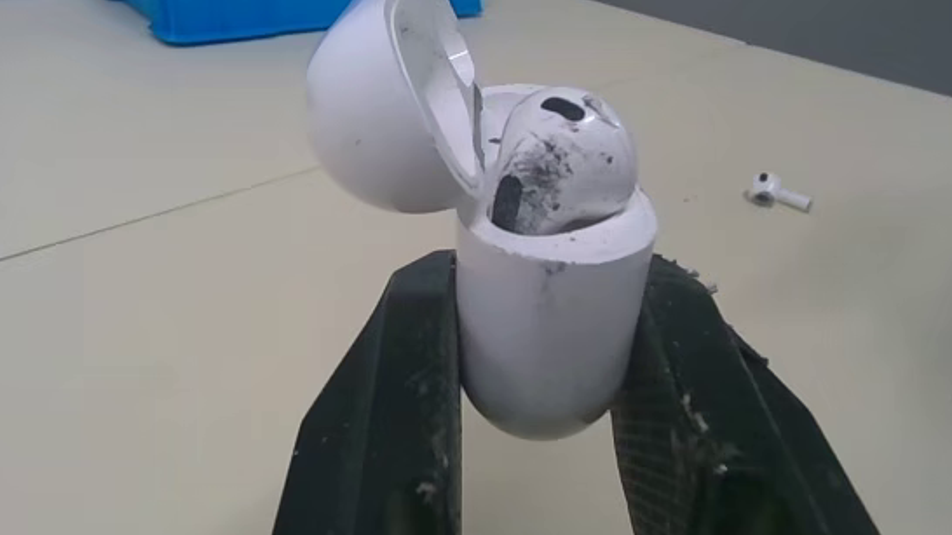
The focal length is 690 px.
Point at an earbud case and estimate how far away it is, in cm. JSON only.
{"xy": [555, 304], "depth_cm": 6.5}
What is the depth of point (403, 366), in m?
0.064
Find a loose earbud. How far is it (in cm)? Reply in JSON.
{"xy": [778, 194], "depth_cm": 34.0}
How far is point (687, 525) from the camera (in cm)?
6.2
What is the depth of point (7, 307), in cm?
22.0
